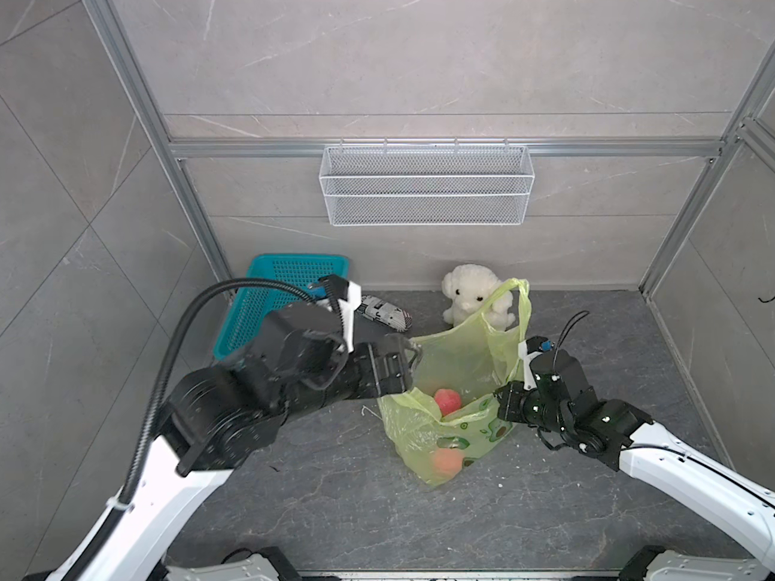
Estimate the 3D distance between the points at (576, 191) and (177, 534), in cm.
101.0
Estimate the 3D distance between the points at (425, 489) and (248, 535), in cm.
34.8
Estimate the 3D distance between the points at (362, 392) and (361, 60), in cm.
65.0
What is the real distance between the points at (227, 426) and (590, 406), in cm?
47.8
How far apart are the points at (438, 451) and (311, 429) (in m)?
0.322
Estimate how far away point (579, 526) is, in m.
0.837
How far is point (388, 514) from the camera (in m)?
0.850
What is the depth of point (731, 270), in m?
0.971
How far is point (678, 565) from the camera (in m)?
0.606
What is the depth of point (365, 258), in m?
1.202
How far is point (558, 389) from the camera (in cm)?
61.2
